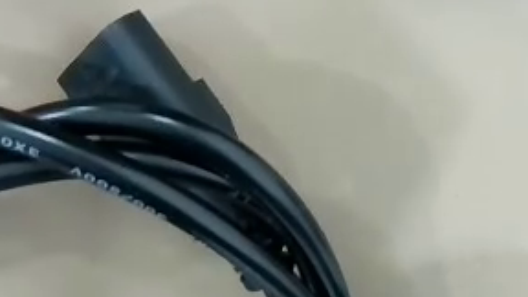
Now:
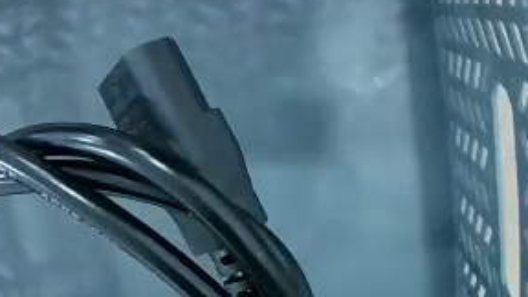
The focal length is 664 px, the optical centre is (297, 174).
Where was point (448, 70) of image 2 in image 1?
out of view
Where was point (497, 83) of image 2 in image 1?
out of view
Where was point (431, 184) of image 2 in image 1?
out of view
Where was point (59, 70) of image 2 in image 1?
out of view
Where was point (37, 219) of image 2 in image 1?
out of view
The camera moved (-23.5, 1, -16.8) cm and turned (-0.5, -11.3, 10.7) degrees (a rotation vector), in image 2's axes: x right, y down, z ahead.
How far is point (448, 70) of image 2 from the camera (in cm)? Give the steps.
Match in image 1: out of view, so can't triangulate
Depth by eye ≈ 29.4 cm
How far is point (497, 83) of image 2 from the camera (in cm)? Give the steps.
Match in image 1: out of view, so can't triangulate
Depth by eye ≈ 22.4 cm
